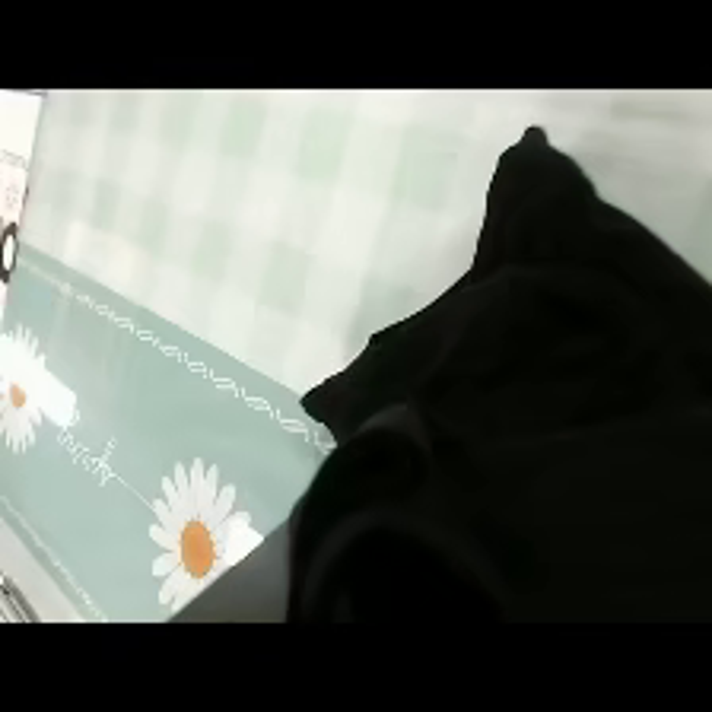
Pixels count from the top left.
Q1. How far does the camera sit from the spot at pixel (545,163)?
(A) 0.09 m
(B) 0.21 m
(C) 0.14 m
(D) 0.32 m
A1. D

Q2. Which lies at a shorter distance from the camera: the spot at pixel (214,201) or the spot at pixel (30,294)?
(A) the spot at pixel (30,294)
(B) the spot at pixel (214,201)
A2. B

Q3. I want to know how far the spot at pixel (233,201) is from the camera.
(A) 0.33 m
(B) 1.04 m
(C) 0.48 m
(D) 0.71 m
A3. C

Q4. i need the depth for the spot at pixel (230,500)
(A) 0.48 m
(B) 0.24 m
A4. A

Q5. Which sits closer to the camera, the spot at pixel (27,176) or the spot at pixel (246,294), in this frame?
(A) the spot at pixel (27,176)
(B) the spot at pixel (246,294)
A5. B

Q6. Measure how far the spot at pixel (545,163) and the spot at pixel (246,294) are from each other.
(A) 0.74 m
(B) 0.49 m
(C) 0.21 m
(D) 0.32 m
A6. C

